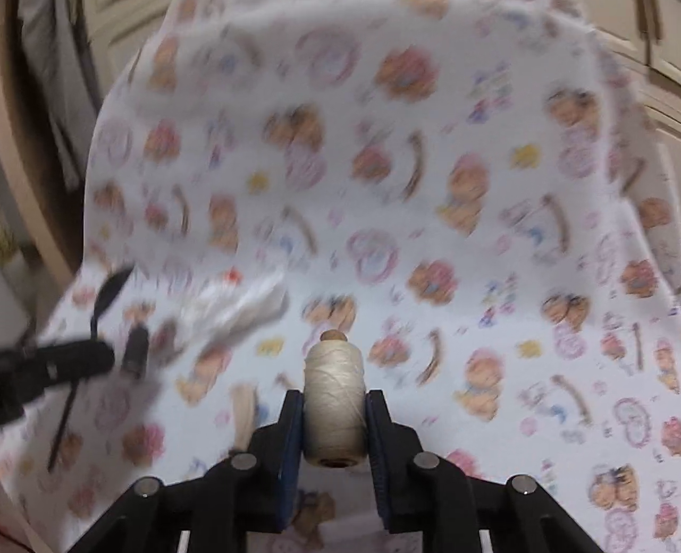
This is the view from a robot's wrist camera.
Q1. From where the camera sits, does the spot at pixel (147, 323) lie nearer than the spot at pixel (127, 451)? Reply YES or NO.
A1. NO

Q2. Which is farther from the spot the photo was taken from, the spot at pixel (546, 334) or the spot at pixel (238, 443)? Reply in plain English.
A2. The spot at pixel (546, 334), I'd say.

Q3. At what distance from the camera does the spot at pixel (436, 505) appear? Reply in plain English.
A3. About 0.056 metres.

